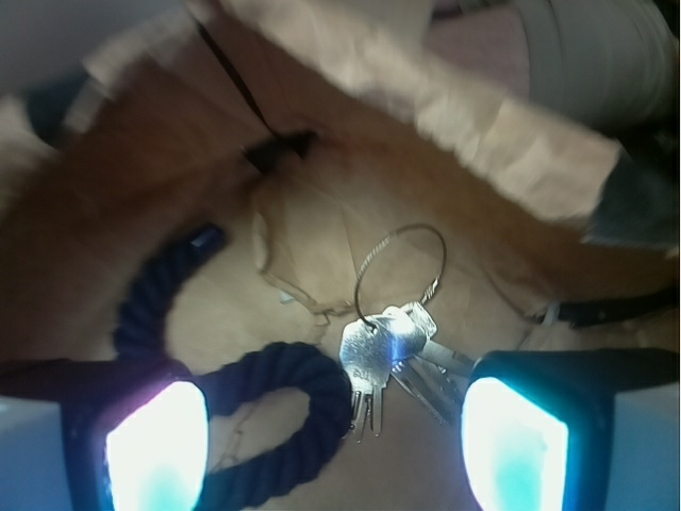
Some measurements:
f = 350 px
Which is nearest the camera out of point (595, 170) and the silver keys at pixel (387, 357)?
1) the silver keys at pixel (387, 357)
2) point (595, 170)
2)
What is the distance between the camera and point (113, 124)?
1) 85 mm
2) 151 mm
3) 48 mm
1)
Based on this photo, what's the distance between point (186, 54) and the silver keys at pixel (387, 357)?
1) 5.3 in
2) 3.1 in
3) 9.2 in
1)
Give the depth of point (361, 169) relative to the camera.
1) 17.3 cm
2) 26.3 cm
1)
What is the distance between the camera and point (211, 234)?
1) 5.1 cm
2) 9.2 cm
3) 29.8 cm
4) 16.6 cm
4)
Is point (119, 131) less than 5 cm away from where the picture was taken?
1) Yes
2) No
2)
